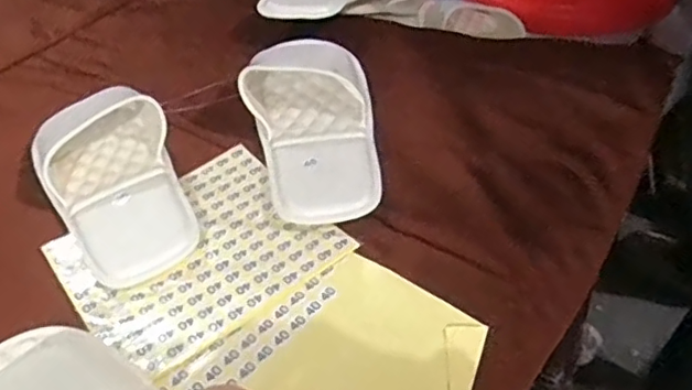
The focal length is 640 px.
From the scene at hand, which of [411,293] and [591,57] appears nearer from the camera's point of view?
[411,293]

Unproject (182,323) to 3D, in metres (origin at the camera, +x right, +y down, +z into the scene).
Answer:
(-0.101, 0.079, 0.397)

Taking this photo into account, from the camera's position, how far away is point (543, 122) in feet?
1.651

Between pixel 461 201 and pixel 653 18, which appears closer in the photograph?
pixel 461 201

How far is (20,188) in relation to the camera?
0.506m

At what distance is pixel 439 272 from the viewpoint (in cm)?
40.7

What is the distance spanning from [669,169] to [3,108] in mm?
751

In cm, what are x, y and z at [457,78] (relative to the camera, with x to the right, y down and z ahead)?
(9.6, -10.0, 55.0)

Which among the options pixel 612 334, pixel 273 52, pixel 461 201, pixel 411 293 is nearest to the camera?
pixel 411 293

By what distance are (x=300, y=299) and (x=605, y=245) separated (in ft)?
0.676

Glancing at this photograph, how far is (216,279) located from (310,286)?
0.063 m

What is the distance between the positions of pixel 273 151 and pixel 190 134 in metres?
0.089

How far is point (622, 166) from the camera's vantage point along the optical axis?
473 millimetres

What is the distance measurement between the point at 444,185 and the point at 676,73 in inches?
9.63

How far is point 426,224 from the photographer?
0.442m

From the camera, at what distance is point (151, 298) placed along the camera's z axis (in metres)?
0.414

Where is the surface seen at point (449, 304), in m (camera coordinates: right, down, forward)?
(0.062, 0.066, 0.386)

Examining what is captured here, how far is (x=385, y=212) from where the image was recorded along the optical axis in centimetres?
45.5

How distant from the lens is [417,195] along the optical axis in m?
0.464

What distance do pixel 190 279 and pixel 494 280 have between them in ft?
0.646

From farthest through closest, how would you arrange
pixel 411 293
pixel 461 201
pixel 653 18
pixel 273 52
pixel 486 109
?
1. pixel 653 18
2. pixel 273 52
3. pixel 486 109
4. pixel 461 201
5. pixel 411 293

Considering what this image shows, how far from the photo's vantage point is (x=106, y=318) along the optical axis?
0.404 meters
